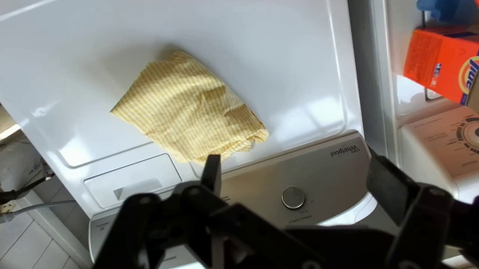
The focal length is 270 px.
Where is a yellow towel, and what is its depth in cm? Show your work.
Position in the image: (180, 105)
Edge pixels: (139, 75), (237, 150)
Size in pixels = sqrt((237 - 139)^2 + (150 - 75)^2) = 123 px
Real size: about 23.4 cm
Depth = focal length * real size / size in pixels = 270 * 23.4 / 123 = 51.4 cm
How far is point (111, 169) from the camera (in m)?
0.66
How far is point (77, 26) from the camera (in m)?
0.51
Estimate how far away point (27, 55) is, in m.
0.53
